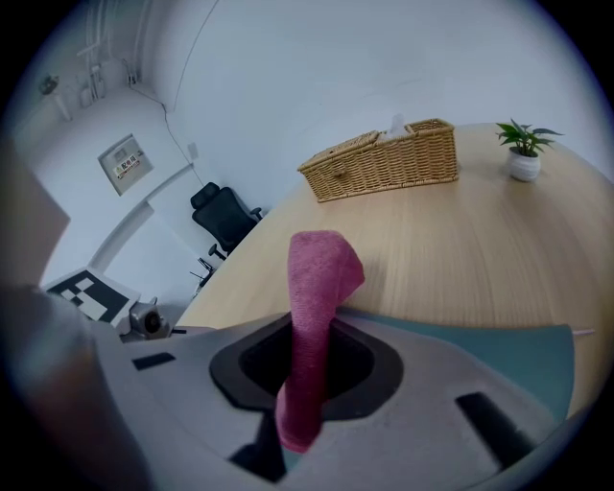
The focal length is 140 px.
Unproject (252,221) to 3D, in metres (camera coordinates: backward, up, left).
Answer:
(-1.563, 0.216, 0.636)

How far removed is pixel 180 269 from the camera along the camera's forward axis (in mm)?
1313

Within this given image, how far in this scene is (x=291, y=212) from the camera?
1.323 feet

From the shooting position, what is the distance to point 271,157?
0.974 m

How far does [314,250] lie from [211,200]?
1750mm

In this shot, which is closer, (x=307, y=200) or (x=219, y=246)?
(x=307, y=200)

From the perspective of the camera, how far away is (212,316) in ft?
0.765

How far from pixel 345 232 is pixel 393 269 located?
0.101m

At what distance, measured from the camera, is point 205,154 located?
1254mm

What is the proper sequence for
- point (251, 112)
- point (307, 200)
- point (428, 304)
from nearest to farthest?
point (428, 304)
point (307, 200)
point (251, 112)

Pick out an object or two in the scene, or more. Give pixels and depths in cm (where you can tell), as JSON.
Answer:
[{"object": "teal cover", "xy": [509, 360]}, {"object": "cloth", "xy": [315, 287], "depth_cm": 9.3}]

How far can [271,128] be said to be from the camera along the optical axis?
31.40 inches

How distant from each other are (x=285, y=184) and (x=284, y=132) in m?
0.400

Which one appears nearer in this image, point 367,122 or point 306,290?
point 306,290

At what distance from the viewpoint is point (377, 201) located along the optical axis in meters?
0.240

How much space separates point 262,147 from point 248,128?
0.174 m

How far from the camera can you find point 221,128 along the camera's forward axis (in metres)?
0.934

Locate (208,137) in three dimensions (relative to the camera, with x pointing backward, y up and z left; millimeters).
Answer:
(-1055, 996, 974)
